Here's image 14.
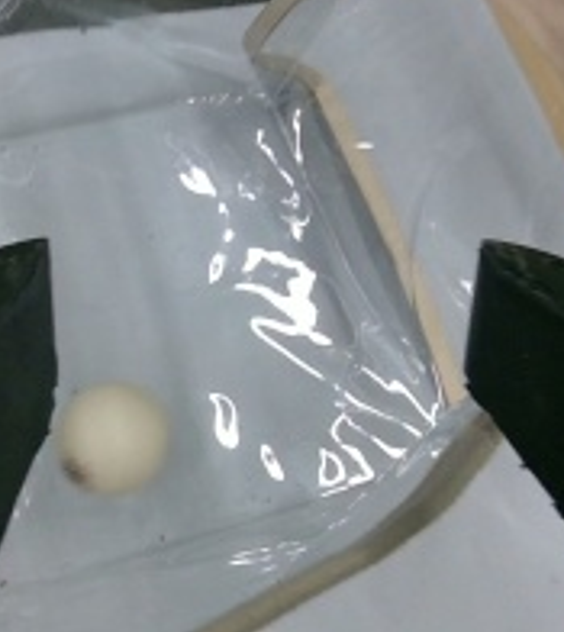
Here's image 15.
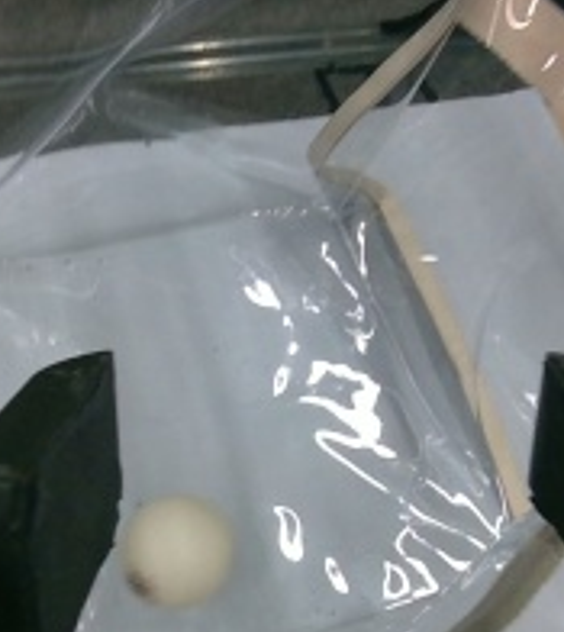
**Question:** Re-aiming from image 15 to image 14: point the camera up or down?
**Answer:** Down

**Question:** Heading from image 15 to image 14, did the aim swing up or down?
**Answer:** Down

